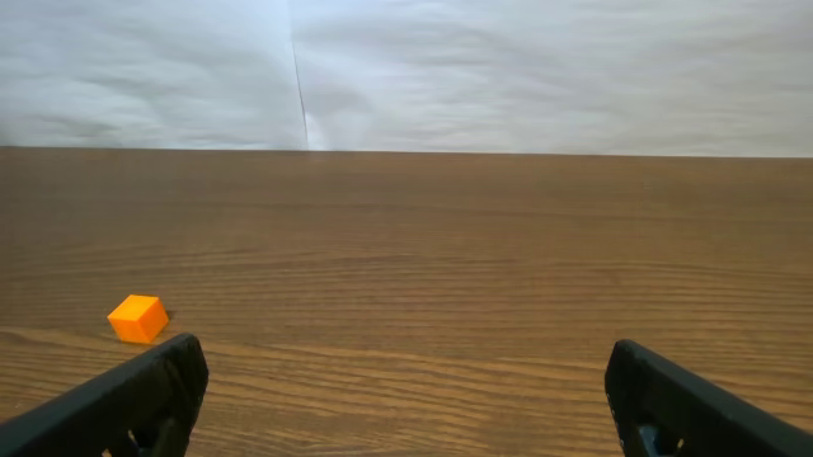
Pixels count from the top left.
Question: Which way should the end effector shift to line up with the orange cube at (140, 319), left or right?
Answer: The answer is left.

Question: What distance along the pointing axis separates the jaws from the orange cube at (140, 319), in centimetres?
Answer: The orange cube at (140, 319): 14.5 cm.

